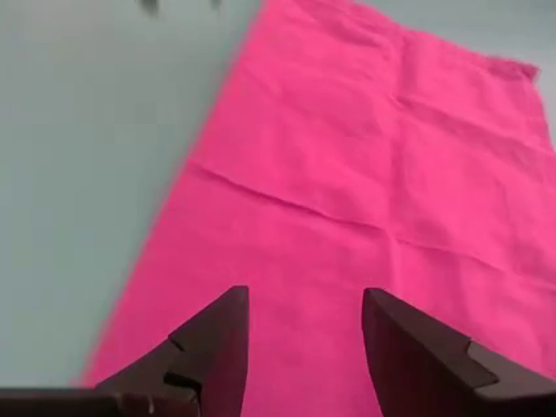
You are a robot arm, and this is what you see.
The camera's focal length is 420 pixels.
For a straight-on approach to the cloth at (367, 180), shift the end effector 4.7 cm to the right and 0.2 cm up.
